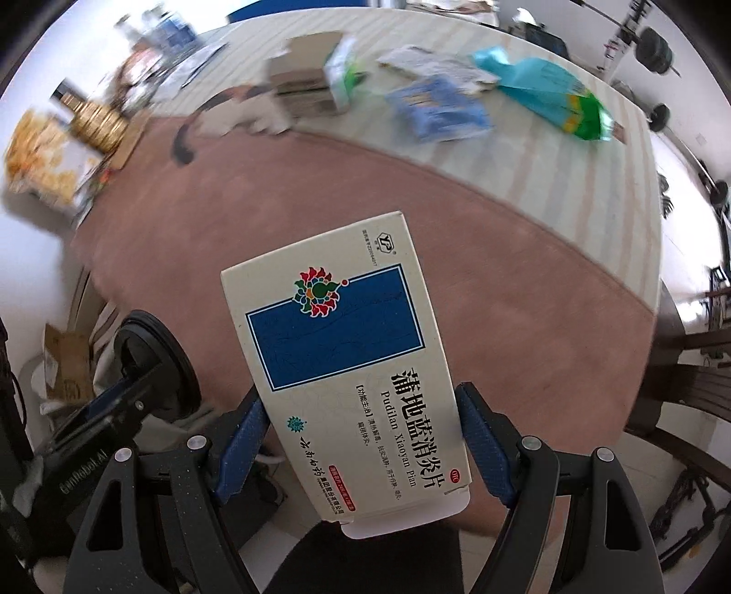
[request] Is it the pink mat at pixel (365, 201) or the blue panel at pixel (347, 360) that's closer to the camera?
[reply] the blue panel
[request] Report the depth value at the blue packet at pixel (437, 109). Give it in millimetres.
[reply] 226 mm
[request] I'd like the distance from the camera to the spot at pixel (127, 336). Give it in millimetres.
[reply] 115 mm
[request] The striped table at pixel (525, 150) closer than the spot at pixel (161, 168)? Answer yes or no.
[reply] yes
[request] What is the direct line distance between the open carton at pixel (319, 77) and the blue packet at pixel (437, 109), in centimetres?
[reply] 12.5 cm
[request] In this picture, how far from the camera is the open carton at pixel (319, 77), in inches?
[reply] 8.3 in
